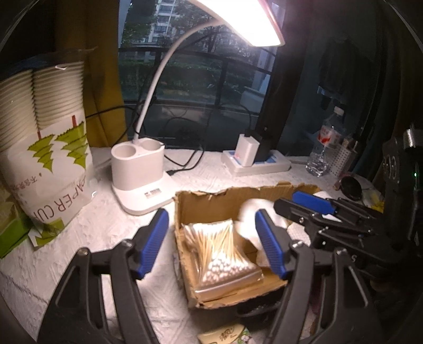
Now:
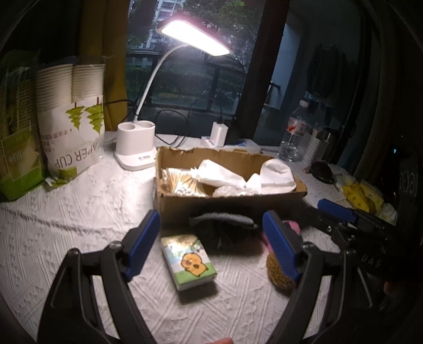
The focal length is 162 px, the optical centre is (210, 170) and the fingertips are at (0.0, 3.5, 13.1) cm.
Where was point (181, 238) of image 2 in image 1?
[224, 333]
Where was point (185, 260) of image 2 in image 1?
out of view
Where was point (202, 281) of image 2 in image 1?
out of view
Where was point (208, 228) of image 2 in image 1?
[257, 315]
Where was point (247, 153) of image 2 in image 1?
[291, 185]
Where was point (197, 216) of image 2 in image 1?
[247, 312]
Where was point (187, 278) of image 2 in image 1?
out of view
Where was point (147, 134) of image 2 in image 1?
[153, 159]
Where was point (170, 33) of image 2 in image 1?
out of view
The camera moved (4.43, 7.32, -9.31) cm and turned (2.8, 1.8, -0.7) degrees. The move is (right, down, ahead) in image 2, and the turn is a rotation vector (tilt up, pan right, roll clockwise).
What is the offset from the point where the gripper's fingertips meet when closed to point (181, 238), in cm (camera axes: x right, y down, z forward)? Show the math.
Match in image 1: (224, 333)
Lens distortion: too large to triangulate
Depth by eye ≈ 17.9 cm
Right of the camera ≈ -3.5 cm
Down from the camera ≈ 8.1 cm
Offset = (right, down, depth) - fingertips = (-3.5, 8.1, 17.9) - (0.0, 3.5, 13.1) = (-3.5, 4.6, 4.8) cm
Between the fingers? no
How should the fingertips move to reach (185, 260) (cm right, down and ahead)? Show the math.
Match in image 1: out of view, so can't triangulate
Depth by eye ≈ 15.3 cm
Right of the camera ≈ -2.7 cm
Down from the camera ≈ 9.6 cm
Offset = (right, down, depth) - fingertips = (-2.7, 9.6, 15.3) - (0.0, 3.5, 13.1) = (-2.7, 6.1, 2.2) cm
Between the fingers? no
